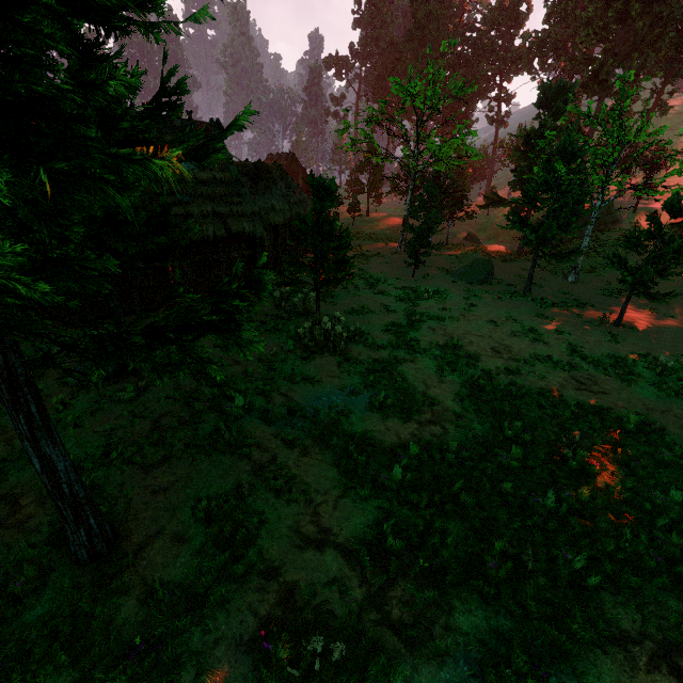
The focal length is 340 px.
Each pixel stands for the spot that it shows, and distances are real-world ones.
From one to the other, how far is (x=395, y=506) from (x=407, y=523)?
396 mm

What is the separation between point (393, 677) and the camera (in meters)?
4.03

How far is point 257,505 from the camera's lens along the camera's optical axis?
19.6ft

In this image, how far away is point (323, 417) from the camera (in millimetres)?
9289

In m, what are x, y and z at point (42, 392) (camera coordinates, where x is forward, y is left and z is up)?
(9.32, 8.17, -1.38)

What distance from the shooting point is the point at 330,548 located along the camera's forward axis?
5383 mm

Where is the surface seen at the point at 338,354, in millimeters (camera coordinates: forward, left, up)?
(12727, 99, -497)

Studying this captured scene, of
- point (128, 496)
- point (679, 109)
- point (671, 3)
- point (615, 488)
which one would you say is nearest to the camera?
point (128, 496)

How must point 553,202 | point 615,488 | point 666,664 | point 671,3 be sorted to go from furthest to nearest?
1. point 671,3
2. point 553,202
3. point 615,488
4. point 666,664

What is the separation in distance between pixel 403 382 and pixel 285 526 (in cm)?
637

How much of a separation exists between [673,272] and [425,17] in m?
54.6

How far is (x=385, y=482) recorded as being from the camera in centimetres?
685

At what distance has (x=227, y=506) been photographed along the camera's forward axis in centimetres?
592

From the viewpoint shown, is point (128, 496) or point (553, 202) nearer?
point (128, 496)

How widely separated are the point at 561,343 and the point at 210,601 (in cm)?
1603

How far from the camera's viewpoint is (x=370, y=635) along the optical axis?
14.5 feet

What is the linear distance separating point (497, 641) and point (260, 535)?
140 inches

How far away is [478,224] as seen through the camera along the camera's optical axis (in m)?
42.9

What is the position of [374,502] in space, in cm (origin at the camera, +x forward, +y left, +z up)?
(635, -61, -299)

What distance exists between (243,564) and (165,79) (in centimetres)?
672

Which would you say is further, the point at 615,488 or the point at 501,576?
the point at 615,488

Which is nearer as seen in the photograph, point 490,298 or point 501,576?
point 501,576

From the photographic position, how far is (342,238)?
13.4 metres
